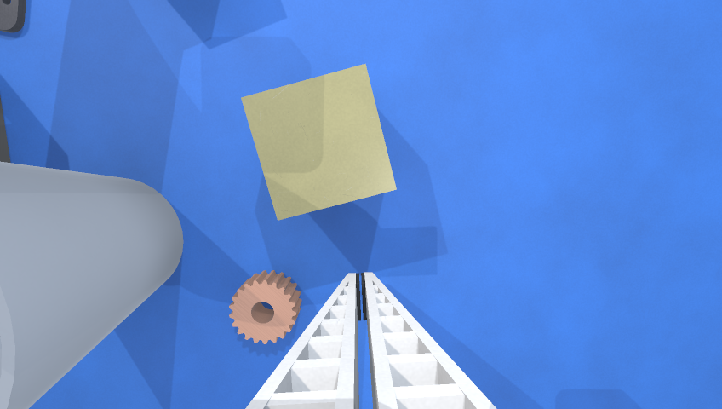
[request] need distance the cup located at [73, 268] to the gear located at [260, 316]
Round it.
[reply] About 8 cm
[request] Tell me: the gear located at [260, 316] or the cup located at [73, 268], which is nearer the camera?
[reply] The cup
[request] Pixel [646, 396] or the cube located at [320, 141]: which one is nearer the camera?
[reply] The cube located at [320, 141]
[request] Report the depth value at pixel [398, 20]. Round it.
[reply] About 15 cm
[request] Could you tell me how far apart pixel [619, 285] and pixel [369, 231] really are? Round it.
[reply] About 13 cm
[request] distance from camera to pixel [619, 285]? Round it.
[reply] About 17 cm
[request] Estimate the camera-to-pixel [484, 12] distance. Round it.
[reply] About 15 cm
